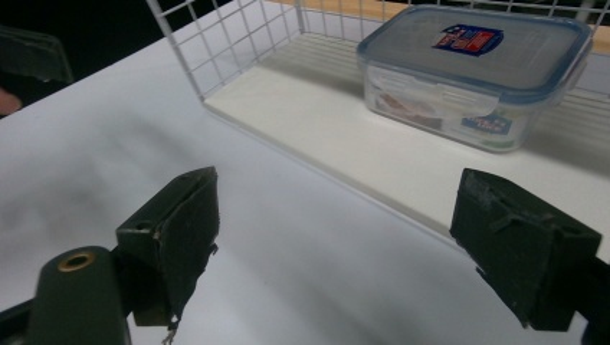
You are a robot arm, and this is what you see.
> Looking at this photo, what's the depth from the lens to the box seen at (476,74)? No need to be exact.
roughly 17 centimetres
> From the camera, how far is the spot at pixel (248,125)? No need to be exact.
roughly 27 centimetres
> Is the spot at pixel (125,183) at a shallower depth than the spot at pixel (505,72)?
nope
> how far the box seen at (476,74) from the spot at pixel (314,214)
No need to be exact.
roughly 13 centimetres
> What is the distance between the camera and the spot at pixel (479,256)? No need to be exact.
roughly 9 centimetres
